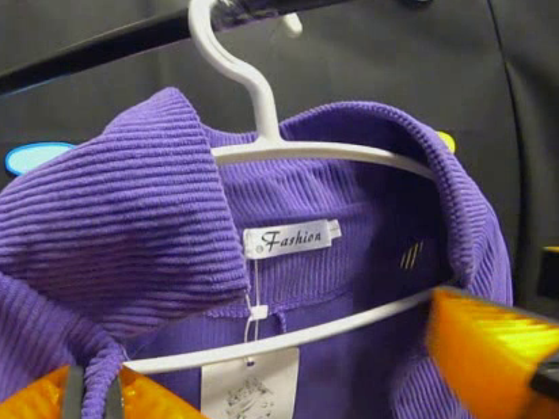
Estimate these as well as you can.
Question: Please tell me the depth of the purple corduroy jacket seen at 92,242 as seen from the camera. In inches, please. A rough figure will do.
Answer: ~5 inches

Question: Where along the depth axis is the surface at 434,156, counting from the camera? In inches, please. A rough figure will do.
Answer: ~8 inches

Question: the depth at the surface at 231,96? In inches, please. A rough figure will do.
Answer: ~27 inches

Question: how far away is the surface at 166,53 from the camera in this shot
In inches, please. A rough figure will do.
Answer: ~26 inches

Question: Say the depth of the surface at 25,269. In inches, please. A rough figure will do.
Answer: ~5 inches

